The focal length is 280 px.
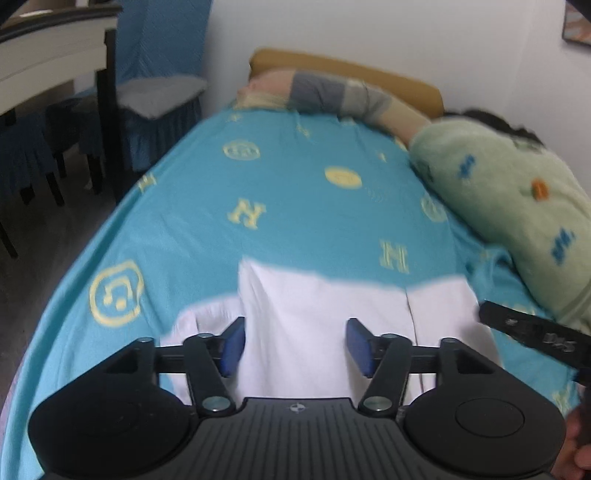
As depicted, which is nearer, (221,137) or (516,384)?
(516,384)

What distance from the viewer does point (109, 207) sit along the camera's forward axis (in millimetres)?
916

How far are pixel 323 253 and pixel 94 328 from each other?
0.28 m

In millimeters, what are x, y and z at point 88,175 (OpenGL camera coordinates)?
(-1045, 411, -1038)

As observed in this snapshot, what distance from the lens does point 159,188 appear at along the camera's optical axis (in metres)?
0.39

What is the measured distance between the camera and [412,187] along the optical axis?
21.22 inches

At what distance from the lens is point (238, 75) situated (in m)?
1.08

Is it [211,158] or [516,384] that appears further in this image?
[211,158]

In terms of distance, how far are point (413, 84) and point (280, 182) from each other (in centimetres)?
98.7

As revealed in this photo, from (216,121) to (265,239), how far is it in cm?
47.5

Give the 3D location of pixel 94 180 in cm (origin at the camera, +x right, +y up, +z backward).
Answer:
(-89.2, 34.2, -92.9)

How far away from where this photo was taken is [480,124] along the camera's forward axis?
1.532 ft

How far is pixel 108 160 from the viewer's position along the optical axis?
0.71m

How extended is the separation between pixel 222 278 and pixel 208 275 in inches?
0.64

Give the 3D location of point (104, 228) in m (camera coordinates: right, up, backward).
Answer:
(-0.251, 0.038, -0.293)

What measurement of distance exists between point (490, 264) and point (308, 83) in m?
0.72

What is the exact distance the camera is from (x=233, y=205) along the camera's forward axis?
0.38 metres

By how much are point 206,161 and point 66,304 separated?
0.35m

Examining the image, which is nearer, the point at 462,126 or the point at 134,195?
the point at 134,195

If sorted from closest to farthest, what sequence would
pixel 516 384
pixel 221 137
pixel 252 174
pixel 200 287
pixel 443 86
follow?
pixel 516 384 < pixel 200 287 < pixel 252 174 < pixel 221 137 < pixel 443 86

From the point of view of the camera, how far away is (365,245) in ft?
1.20

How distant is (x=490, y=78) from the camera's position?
2.889ft

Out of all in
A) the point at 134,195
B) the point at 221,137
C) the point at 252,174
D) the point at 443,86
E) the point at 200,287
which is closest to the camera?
the point at 200,287
